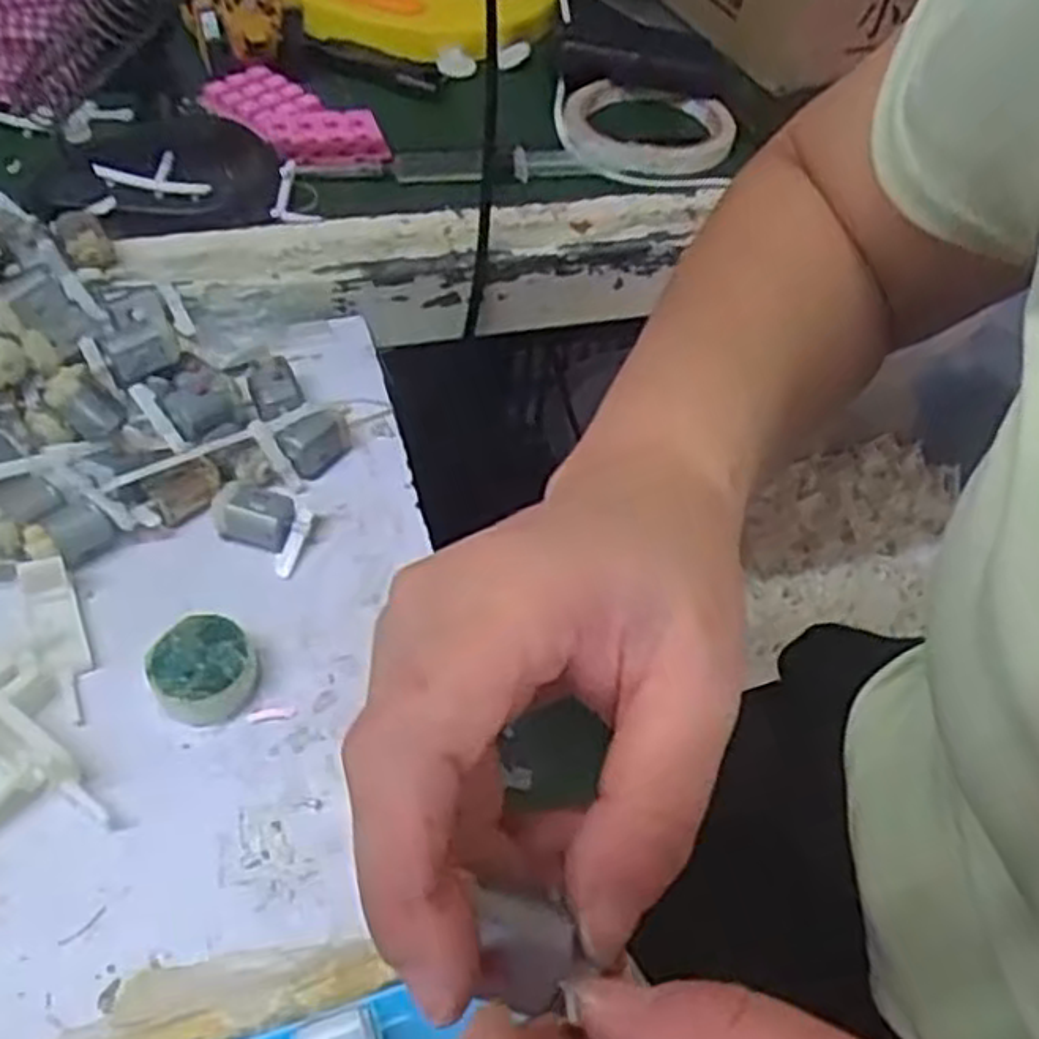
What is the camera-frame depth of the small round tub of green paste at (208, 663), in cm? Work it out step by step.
Opposite edges: (144, 667), (258, 666)
Physical size across the line of sight ≈ 3.7 cm
Size in the image = √((258 − 144)² + (667 − 666)²) = 114 px
Focal length ≈ 1020 px
Distance = focal length × physical size / size in the image = 1020 × 3.7 / 114 = 33.1 cm
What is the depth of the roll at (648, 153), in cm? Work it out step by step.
Opposite edges: (561, 117), (732, 148)
Physical size across the line of sight ≈ 10.1 cm
Size in the image = √((732 − 561)² + (148 − 117)²) = 174 px
Distance = focal length × physical size / size in the image = 1020 × 10.1 / 174 = 59.2 cm
